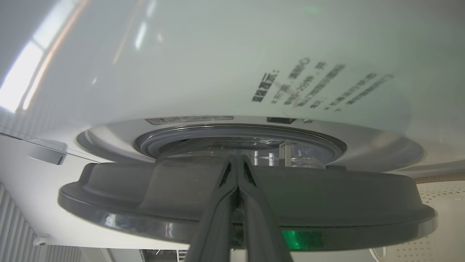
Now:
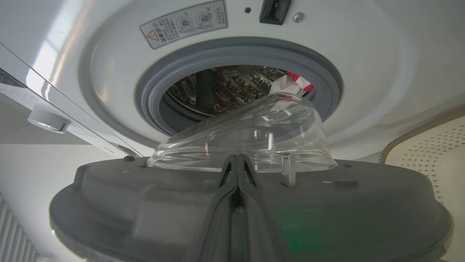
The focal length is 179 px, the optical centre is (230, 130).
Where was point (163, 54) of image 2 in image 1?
[164, 127]
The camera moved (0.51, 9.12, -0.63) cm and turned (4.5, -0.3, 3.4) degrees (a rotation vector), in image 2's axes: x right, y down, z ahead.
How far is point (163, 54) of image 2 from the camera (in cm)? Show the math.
Match in image 1: (164, 127)
Lens distortion: small
Without the rotation = (164, 127) rotated by (-4.5, 0.3, -3.4) degrees = (165, 145)
Parallax in y = 145 - 54 = 91 px
Pixels from centre = 145 - 130 = 15 px
Depth = (focal length · move down - pixels from centre · move ahead) / parallax = (179 · 9.12 - 15 · (-0.63)) / 91 = (1632.48 - (-9.45)) / 91 = 1641.93 / 91 = 18.0 cm
